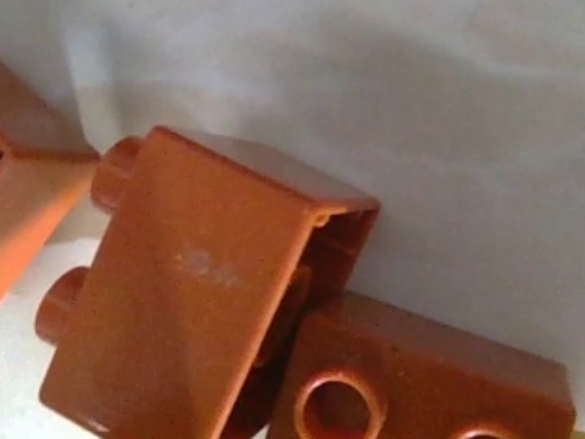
Checking: how far is the point at (x=240, y=55) from my camera right now?
=> 10.5 centimetres
Measure the point at (x=139, y=6) to the point at (x=419, y=385), straight line.
=> 6.8 centimetres
From where the camera stands, is the point at (x=83, y=73) or the point at (x=169, y=182) closer?
=> the point at (x=169, y=182)
What depth would a depth sensor at the camera report for the point at (x=419, y=385)?
=> 7.8 centimetres
Which is the more faraway one, the point at (x=513, y=419) or the point at (x=139, y=6)?
=> the point at (x=139, y=6)
How far is the point at (x=316, y=352) from me, looking through this camera?
=> 8.1 centimetres
What's the 3D distance the point at (x=169, y=182) to the point at (x=240, y=55)?
=> 3.7 centimetres
